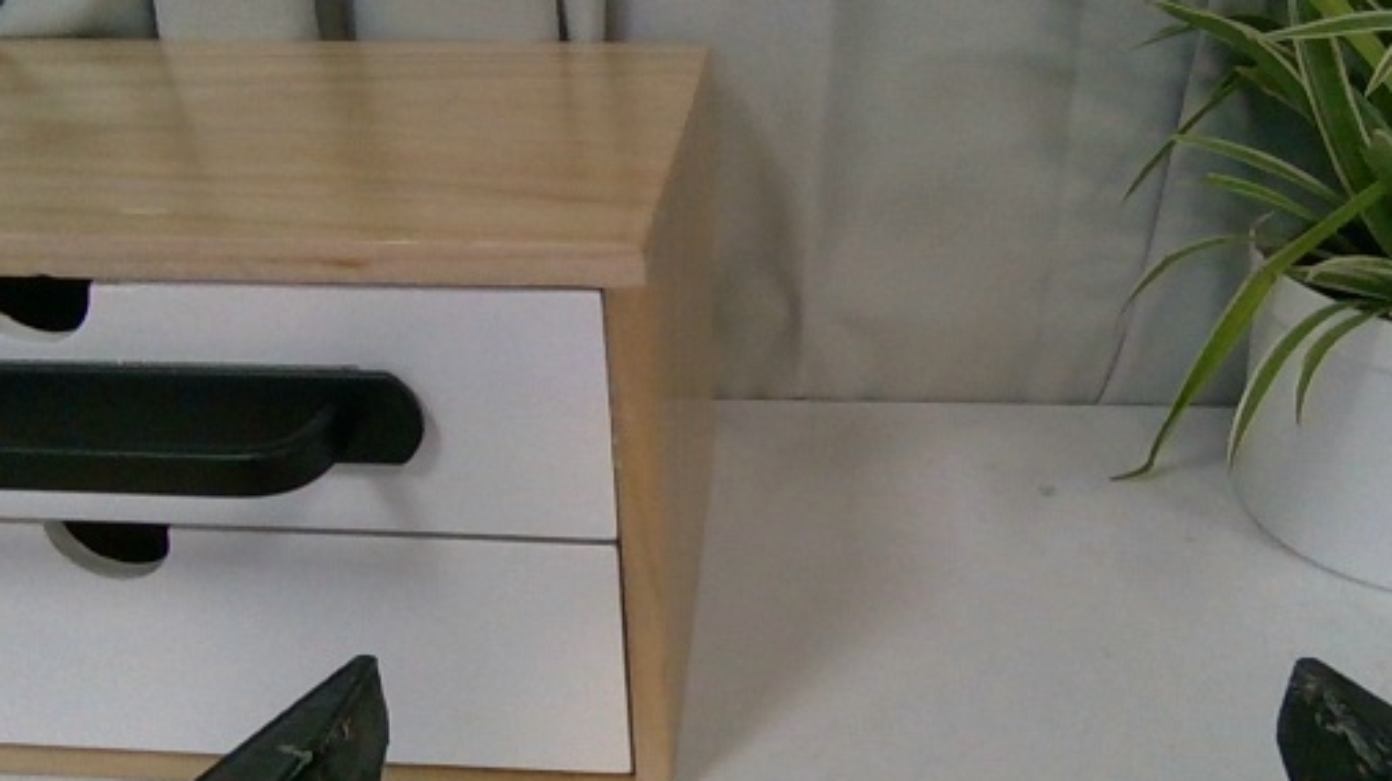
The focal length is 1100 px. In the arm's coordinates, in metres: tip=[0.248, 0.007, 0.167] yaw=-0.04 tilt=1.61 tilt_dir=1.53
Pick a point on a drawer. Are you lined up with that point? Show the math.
Drawer: pixel (505, 368)
Spot straight below the gripper: below the picture
Gap right in the picture ≈ -0.068 m
Gap up in the picture ≈ 0.189 m
Picture right, in the arm's axes = (cos(yaw), sin(yaw)) = (cos(-0.04), sin(-0.04)) = (0.999, -0.040)
Picture up, in the arm's axes = (-sin(yaw), cos(yaw)) = (0.040, 0.999)
Move = gap right · picture right + gap up · picture up = -0.068 · (0.999, -0.040) + 0.189 · (0.040, 0.999) = (-0.060, 0.192) m
Target = tip + move = (0.248, 0.007) + (-0.060, 0.192) = (0.188, 0.199) m
Distance to move = √((-0.060)² + 0.192²) = 0.201 m
Lined up (within 0.02 m)? 0.201 ≥ 0.02, so no
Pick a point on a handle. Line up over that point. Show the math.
Handle: pixel (206, 431)
Spot straight below the gripper: below the picture
Gap right in the picture ≈ -0.145 m
Gap up in the picture ≈ 0.173 m
Picture right, in the arm's axes = (cos(yaw), sin(yaw)) = (cos(-0.04), sin(-0.04)) = (0.999, -0.040)
Picture up, in the arm's axes = (-sin(yaw), cos(yaw)) = (0.040, 0.999)
Move = gap right · picture right + gap up · picture up = -0.145 · (0.999, -0.040) + 0.173 · (0.040, 0.999) = (-0.138, 0.179) m
Target = tip + move = (0.248, 0.007) + (-0.138, 0.179) = (0.110, 0.186) m
Distance to move = √((-0.138)² + 0.179²) = 0.226 m
Lined up already (within 0.02 m)? 0.226 ≥ 0.02, so no
